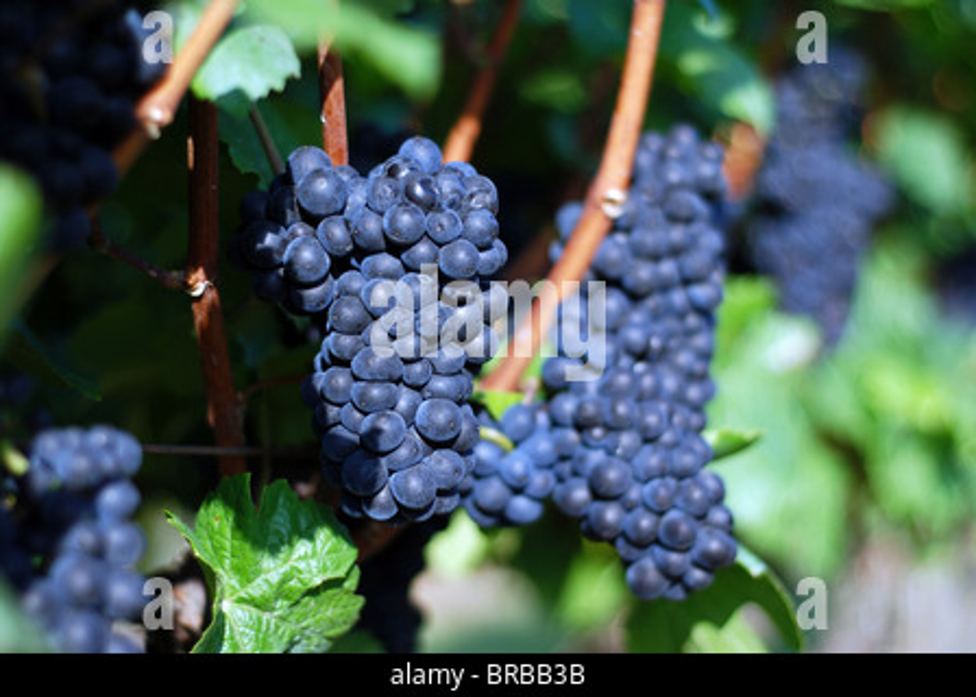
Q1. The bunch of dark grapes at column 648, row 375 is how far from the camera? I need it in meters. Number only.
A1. 0.508

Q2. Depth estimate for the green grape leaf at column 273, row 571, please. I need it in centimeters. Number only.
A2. 44.5

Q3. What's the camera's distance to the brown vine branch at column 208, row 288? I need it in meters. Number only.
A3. 0.432

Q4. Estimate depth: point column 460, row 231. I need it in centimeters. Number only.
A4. 42.0

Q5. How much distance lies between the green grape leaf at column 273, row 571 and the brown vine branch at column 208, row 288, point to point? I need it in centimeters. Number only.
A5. 9.0

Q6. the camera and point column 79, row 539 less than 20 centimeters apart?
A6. no

